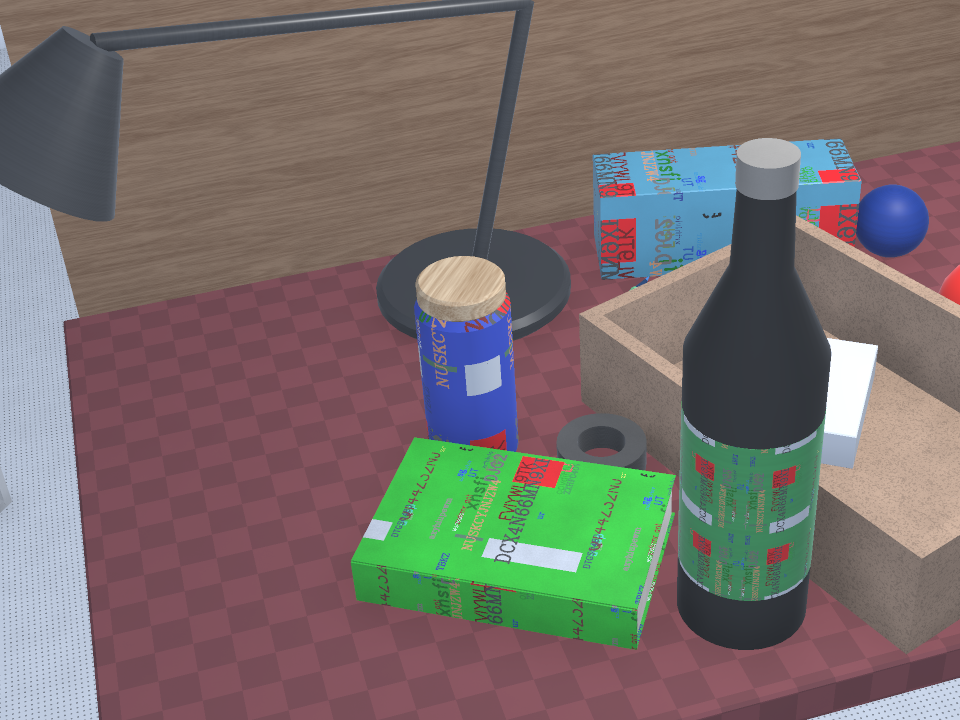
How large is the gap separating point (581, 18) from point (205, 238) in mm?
432

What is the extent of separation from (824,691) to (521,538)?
195 millimetres

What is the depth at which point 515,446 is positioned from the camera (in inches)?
38.95

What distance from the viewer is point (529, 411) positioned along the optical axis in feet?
3.40

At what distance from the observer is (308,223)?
149.7 cm

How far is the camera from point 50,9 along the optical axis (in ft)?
4.28

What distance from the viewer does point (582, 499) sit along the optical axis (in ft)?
2.98

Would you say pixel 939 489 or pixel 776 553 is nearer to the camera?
pixel 776 553

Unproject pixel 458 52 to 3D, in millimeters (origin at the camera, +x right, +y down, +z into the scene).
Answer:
(-21, -299, 1435)

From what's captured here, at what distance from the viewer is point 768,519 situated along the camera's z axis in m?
0.79

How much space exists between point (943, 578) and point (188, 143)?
2.835ft

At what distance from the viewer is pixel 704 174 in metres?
1.14

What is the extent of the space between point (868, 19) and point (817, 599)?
2.811ft

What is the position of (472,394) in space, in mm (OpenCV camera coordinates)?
(-5, 22, 939)

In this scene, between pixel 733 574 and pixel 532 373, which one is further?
pixel 532 373

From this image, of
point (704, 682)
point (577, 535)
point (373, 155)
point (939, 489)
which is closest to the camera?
point (704, 682)

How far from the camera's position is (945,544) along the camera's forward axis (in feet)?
2.63
